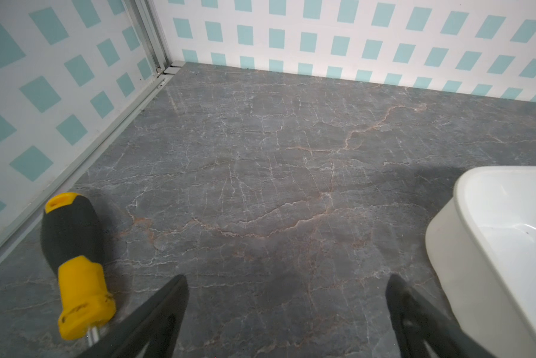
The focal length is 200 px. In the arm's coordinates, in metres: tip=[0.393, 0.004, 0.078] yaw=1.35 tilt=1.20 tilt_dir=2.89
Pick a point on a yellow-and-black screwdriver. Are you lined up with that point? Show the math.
Yellow-and-black screwdriver: pixel (74, 248)
Spot straight below the gripper: (278, 314)
Offset right in the image ≈ -0.148 m
Offset up in the image ≈ 0.032 m
Image right, in the arm's axes = (cos(yaw), sin(yaw)) = (cos(1.35), sin(1.35)) = (0.219, 0.976)
Image up, in the arm's axes = (-sin(yaw), cos(yaw)) = (-0.976, 0.219)
Move = offset right × image right + offset up × image up = -0.148 × (0.219, 0.976) + 0.032 × (-0.976, 0.219) = (-0.064, -0.137) m
New position = tip + move = (0.393, 0.004) + (-0.064, -0.137) = (0.329, -0.133) m
Length of the move = √((-0.064)² + (-0.137)²) = 0.151 m
Lined up (within 0.02 m)? 0.151 ≥ 0.02, so no
